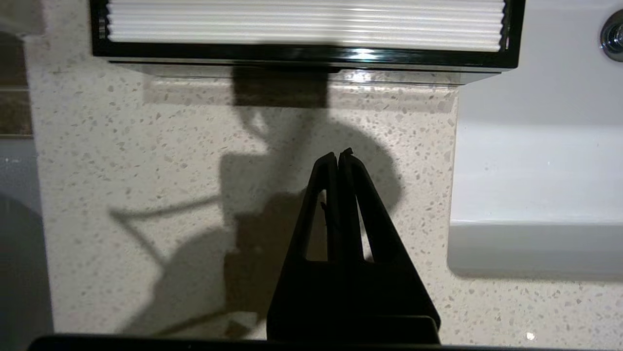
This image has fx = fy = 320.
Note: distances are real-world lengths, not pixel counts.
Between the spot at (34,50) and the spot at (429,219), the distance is 32 cm.
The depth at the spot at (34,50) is 23 cm.
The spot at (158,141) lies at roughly 24 cm from the camera.
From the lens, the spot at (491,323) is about 25 cm away.
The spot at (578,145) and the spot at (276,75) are 36 cm apart.
